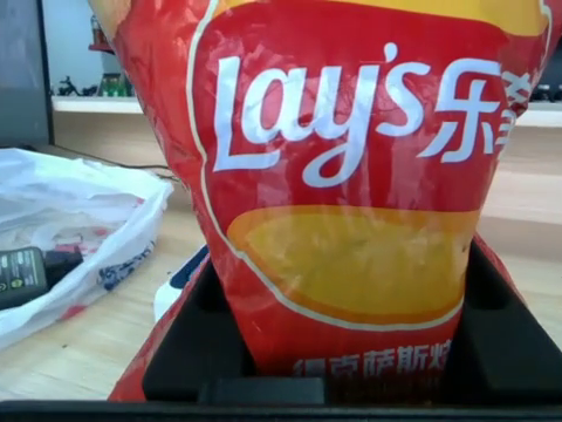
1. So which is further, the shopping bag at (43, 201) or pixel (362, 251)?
shopping bag at (43, 201)
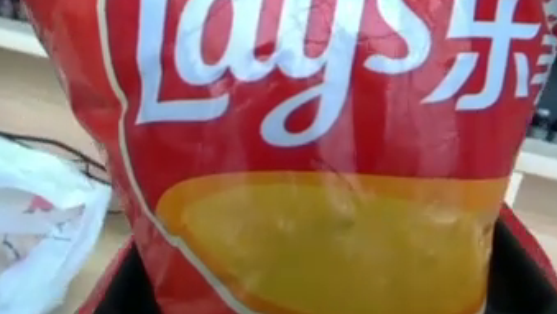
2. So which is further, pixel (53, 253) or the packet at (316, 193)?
pixel (53, 253)
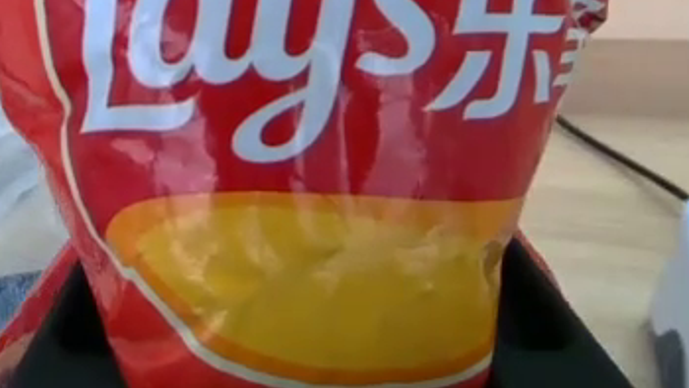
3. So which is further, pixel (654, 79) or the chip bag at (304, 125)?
pixel (654, 79)
